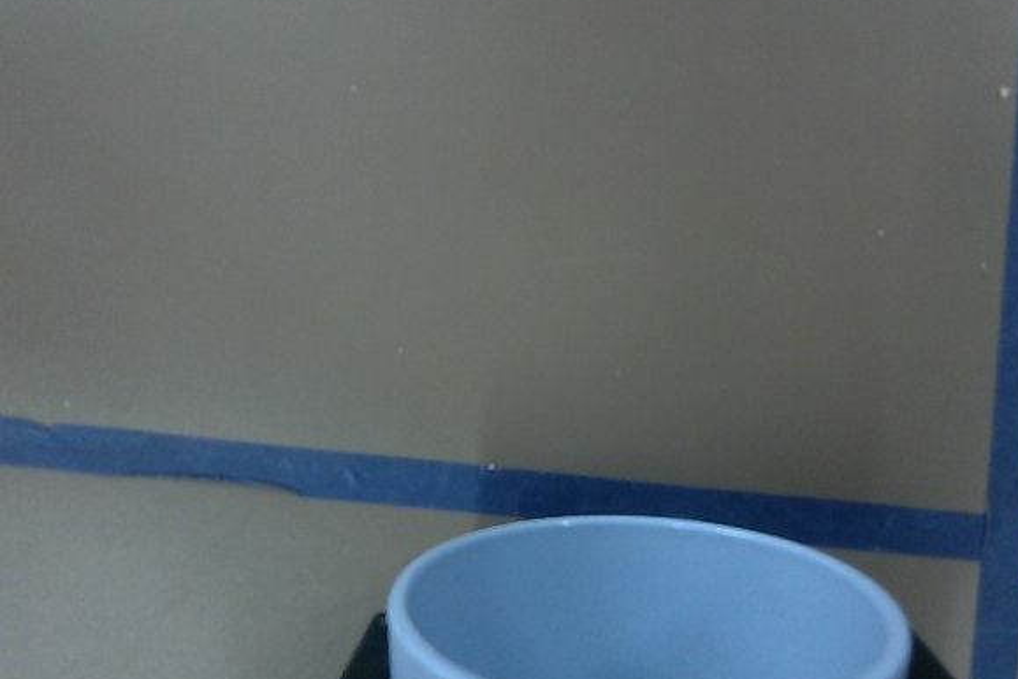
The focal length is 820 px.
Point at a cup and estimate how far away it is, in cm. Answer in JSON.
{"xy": [584, 637], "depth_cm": 14.3}
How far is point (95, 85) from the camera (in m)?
0.166
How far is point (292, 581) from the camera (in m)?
0.166
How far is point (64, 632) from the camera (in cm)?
16.5
